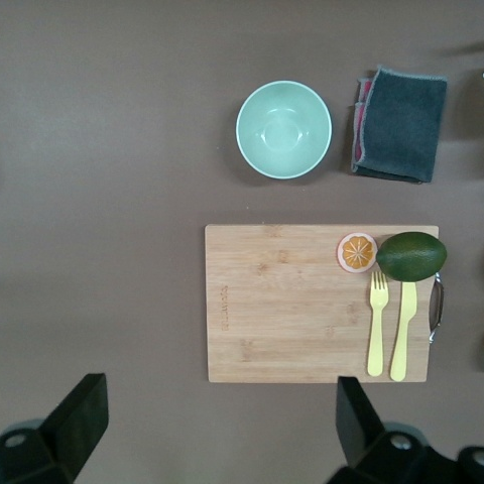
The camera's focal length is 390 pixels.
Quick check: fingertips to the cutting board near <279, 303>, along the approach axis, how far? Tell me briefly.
Close to 39.6 cm.
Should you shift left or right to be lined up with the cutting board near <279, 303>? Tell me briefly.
right
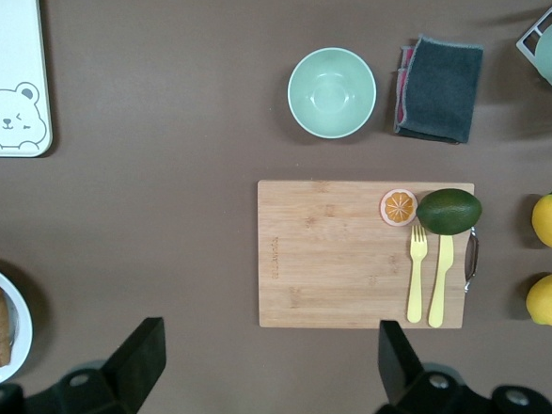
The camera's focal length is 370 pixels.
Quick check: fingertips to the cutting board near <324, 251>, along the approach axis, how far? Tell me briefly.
Close to 39.7 cm.
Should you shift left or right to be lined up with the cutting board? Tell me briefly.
right
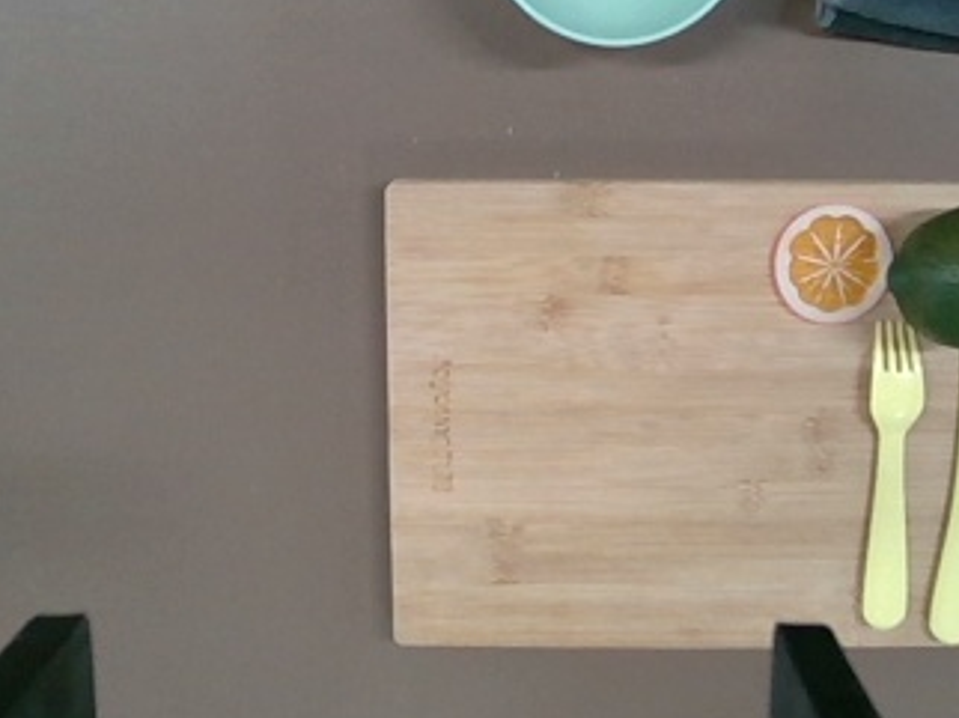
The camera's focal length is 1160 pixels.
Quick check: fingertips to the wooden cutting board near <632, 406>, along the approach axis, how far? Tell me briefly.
Close to 39.7 cm.
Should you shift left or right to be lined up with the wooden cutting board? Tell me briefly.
right
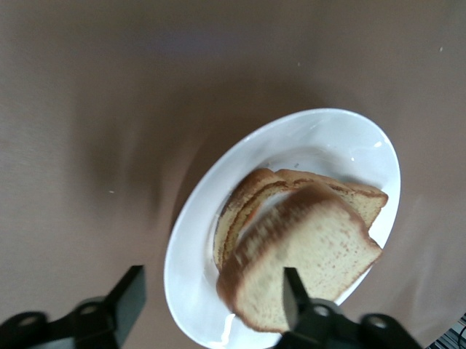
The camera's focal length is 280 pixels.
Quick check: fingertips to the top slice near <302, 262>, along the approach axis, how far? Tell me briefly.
Close to 1.6 cm.
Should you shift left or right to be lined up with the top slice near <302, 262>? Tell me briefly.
right
